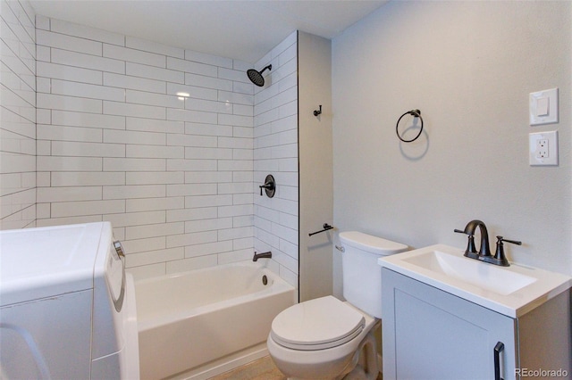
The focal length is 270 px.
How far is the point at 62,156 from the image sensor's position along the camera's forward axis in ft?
6.01

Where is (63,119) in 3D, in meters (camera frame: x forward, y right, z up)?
(1.83, -1.51, 0.48)

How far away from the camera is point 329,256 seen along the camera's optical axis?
6.88 feet

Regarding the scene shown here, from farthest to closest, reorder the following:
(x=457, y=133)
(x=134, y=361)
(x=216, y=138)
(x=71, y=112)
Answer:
(x=216, y=138) > (x=71, y=112) > (x=457, y=133) > (x=134, y=361)

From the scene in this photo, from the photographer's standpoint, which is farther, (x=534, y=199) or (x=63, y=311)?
(x=534, y=199)

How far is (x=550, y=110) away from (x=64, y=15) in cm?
267

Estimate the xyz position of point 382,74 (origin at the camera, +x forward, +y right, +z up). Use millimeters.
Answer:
(1659, 599, 715)

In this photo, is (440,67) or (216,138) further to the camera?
(216,138)

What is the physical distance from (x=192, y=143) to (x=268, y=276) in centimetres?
130

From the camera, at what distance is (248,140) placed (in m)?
2.54

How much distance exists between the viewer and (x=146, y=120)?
2096 mm

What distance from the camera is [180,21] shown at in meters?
1.81

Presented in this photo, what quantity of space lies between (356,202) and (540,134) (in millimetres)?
1023

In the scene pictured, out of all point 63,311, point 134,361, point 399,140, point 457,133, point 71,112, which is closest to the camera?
point 63,311

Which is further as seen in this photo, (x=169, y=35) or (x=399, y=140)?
(x=169, y=35)

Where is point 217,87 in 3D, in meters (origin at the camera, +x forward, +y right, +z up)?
(2.37, -0.60, 0.90)

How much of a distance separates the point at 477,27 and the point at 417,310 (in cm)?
126

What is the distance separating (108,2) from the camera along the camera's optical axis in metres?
1.61

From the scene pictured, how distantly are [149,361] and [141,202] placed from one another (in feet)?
3.62

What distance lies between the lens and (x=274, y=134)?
7.23 feet

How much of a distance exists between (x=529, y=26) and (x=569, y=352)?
122 centimetres

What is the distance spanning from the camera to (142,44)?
2.06 metres

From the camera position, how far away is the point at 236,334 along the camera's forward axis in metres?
1.80
